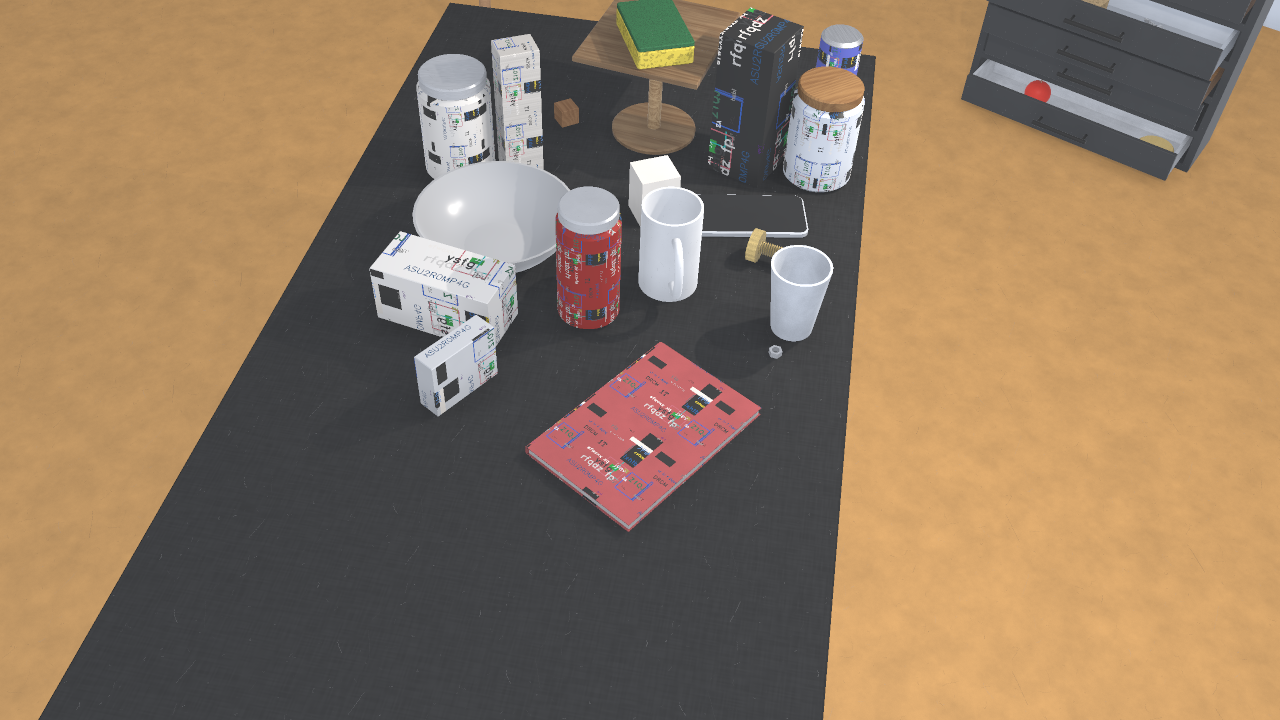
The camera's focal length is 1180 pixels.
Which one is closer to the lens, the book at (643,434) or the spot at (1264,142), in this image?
the book at (643,434)
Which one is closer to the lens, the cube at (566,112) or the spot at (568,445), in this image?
the spot at (568,445)
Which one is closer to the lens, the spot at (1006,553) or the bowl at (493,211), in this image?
the bowl at (493,211)
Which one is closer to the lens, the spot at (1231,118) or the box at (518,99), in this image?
the box at (518,99)
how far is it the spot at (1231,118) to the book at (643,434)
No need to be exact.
~2.4m
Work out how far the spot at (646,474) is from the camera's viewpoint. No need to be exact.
~1.1m
